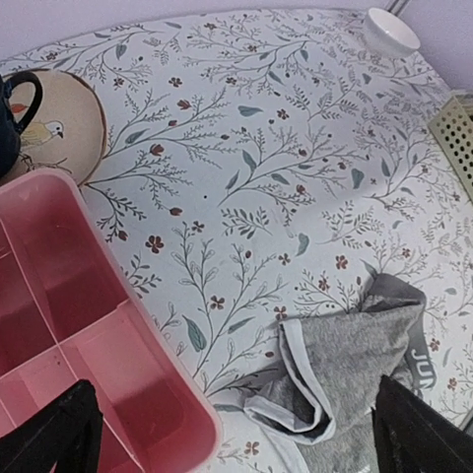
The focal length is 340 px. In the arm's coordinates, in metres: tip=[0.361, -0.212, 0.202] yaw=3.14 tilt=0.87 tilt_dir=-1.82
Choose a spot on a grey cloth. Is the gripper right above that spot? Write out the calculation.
Grey cloth: at (338, 355)
Spot straight below the gripper: (187, 382)
Error right in the picture ≈ 0.155 m
Error up in the picture ≈ 0.017 m
Picture right, in the arm's axes = (cos(yaw), sin(yaw)) = (cos(3.14), sin(3.14)) = (-1.000, 0.002)
Picture up, in the arm's axes = (-sin(yaw), cos(yaw)) = (-0.002, -1.000)
Move = error right × picture right + error up × picture up = 0.155 × (-1.000, 0.002) + 0.017 × (-0.002, -1.000) = (-0.155, -0.017) m
Goal = tip + move = (0.361, -0.212) + (-0.155, -0.017) = (0.206, -0.229) m
Length of the move = √((-0.155)² + (-0.017)²) = 0.156 m
Lined up (within 0.02 m)? 0.156 ≥ 0.02, so no
